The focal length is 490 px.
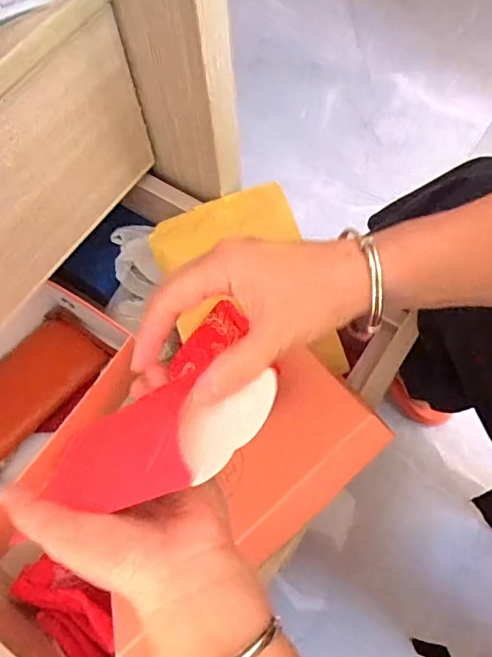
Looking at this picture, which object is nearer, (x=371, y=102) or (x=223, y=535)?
(x=223, y=535)

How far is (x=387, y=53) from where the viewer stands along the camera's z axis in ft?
3.446

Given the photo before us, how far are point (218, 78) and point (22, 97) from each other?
161 millimetres

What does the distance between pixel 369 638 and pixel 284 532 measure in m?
0.355

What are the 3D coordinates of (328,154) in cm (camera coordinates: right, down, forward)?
(15.4, -32.4, 94.1)

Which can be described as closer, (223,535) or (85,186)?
(223,535)

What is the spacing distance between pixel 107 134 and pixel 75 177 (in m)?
0.052

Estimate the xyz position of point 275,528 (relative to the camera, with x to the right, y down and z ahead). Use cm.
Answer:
(2.3, 15.7, 38.2)

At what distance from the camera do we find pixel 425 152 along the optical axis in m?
0.922

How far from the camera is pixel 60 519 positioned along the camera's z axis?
0.258m

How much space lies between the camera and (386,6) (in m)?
1.120

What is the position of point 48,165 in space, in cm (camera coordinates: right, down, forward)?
(-17.6, -14.4, 44.6)

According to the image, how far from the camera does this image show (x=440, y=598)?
63.0cm

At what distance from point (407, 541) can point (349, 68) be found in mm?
897

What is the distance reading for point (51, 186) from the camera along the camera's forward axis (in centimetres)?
46.2

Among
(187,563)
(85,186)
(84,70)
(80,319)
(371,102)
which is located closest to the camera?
(187,563)

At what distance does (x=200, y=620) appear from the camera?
0.225m

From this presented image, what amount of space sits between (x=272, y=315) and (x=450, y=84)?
3.128 ft

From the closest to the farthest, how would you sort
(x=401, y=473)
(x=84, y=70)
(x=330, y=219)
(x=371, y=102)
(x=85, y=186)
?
1. (x=84, y=70)
2. (x=85, y=186)
3. (x=401, y=473)
4. (x=330, y=219)
5. (x=371, y=102)

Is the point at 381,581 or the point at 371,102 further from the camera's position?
the point at 371,102

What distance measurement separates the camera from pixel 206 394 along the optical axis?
260mm

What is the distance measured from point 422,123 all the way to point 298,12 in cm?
37.0

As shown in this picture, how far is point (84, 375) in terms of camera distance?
0.609 m
